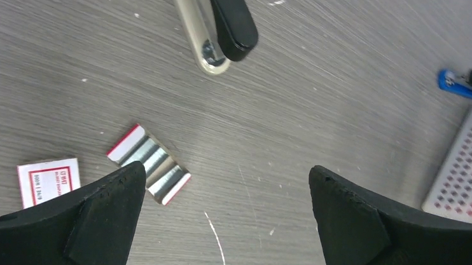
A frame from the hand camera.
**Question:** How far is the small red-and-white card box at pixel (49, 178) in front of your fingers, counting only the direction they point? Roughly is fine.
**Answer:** 3 cm

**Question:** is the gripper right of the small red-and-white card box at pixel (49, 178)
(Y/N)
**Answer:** Y

